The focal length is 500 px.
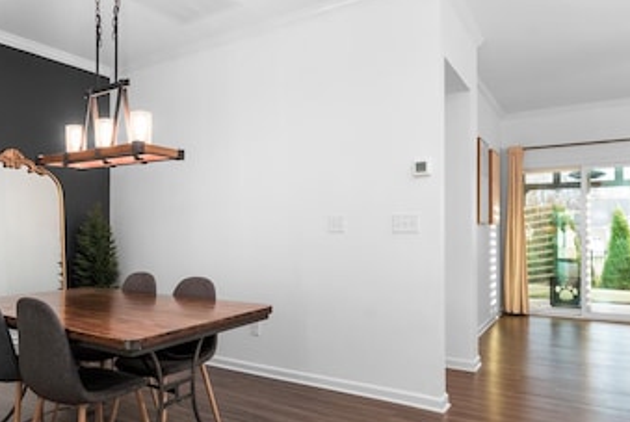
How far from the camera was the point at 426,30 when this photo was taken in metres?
3.50

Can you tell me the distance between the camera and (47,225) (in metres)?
4.35

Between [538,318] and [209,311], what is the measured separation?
5912mm

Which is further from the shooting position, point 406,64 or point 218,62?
point 218,62

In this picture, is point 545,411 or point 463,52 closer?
point 545,411

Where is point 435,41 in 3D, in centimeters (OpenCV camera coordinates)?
(75, -109, 346)

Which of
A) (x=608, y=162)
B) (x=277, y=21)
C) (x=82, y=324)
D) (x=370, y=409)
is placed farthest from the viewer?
(x=608, y=162)

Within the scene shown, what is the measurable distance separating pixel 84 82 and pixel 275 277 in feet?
9.16

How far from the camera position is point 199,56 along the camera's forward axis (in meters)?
4.51

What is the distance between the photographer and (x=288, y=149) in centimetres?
402

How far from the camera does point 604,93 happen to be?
22.5 ft

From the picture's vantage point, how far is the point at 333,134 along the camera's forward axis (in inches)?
151

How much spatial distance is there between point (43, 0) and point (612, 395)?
16.5ft

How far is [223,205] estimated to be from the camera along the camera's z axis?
14.2ft

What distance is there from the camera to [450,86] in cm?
434

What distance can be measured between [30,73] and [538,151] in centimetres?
655

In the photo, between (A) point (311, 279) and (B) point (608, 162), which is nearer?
(A) point (311, 279)

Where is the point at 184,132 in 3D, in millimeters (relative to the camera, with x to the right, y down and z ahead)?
(-1224, -718, 4555)

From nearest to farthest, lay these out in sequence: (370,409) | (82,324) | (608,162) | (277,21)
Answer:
(82,324) < (370,409) < (277,21) < (608,162)

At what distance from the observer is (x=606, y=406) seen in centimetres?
366

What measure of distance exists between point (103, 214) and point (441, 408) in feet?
11.7

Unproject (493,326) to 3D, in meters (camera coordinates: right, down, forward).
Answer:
(2.13, 1.43, 6.55)

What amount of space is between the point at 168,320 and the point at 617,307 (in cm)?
671
